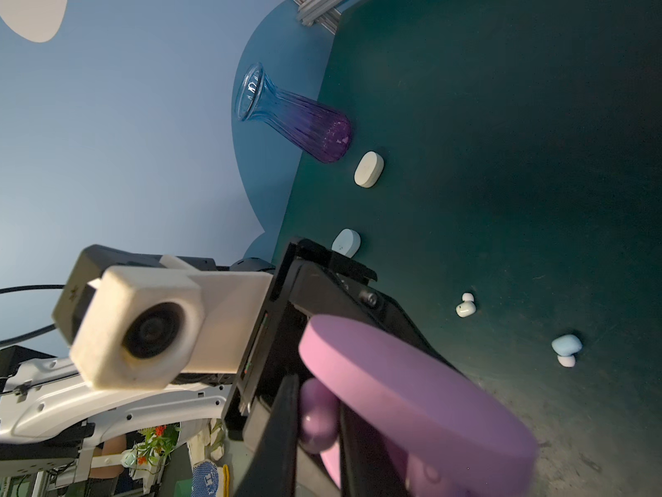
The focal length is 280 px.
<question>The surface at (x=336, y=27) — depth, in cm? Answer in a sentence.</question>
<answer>The surface at (x=336, y=27) is at a depth of 68.9cm.</answer>
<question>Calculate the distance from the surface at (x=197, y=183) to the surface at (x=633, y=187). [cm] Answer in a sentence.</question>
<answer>The distance of the surface at (x=197, y=183) from the surface at (x=633, y=187) is about 69.3cm.</answer>
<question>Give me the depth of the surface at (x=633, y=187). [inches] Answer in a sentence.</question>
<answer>The range from the camera to the surface at (x=633, y=187) is 10.7in.</answer>
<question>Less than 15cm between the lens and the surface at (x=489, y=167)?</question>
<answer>No.</answer>
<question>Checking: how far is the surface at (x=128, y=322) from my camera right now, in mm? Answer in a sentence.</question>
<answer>In camera coordinates, the surface at (x=128, y=322) has a depth of 82mm.</answer>
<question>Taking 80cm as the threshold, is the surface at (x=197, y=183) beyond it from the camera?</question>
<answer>No.</answer>
